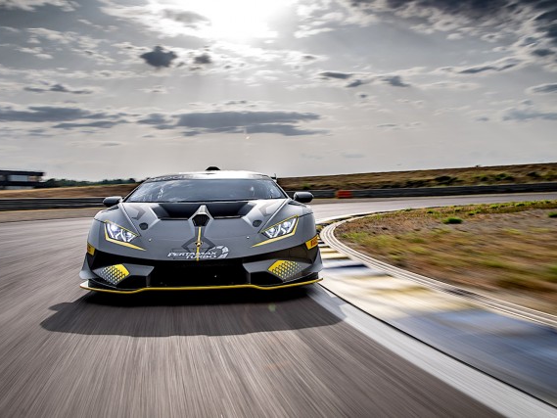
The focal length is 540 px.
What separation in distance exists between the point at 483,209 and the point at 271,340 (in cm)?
1556

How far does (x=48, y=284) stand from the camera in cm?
582

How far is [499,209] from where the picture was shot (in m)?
17.7

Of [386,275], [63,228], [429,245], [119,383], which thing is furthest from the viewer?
[63,228]

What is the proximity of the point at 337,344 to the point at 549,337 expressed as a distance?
1.41m

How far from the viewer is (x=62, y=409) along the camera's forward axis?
8.02 ft

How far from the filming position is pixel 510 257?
783cm

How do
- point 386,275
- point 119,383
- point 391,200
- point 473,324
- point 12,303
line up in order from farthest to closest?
1. point 391,200
2. point 386,275
3. point 12,303
4. point 473,324
5. point 119,383

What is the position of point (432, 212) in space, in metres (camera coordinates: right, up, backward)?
(5.17, -0.13, -18.16)

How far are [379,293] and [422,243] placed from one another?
16.8ft

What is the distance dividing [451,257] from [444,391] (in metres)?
5.65

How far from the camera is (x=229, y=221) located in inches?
195

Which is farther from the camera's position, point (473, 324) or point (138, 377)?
point (473, 324)

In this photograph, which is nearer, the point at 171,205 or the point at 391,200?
the point at 171,205

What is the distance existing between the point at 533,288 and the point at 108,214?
4433 mm

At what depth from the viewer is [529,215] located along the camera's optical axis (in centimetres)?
1496

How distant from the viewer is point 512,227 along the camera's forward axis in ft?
39.8

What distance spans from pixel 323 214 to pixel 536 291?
13513 mm

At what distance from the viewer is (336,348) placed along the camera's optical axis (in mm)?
3444

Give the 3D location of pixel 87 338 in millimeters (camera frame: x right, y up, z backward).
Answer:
(-1327, -898, -3697)

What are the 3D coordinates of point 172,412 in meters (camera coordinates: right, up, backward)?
(-0.48, -0.92, -2.42)

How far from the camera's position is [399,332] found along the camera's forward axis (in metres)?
3.82

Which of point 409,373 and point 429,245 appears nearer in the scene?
point 409,373
